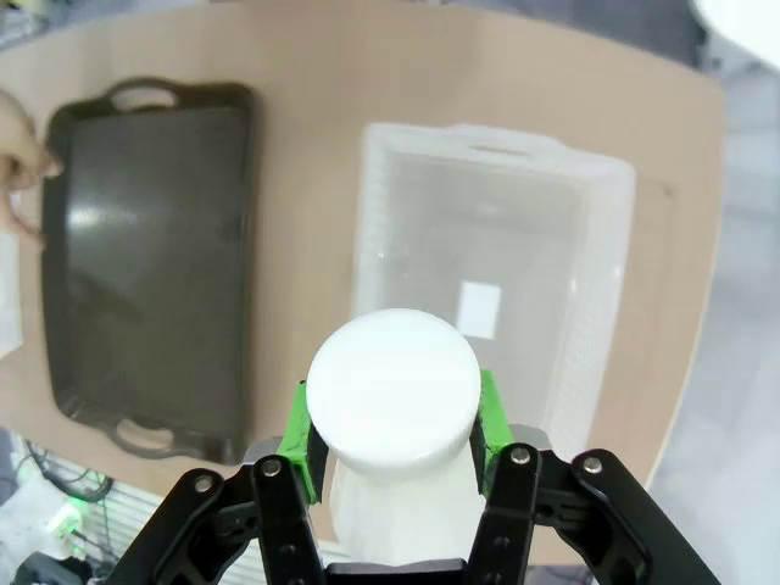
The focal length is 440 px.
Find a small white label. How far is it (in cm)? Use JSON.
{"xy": [480, 299], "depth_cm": 41.6}
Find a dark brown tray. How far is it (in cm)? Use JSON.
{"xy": [144, 265], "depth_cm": 42.3}
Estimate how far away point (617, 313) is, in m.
0.412
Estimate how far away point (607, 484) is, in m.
0.088
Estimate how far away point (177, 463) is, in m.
0.480
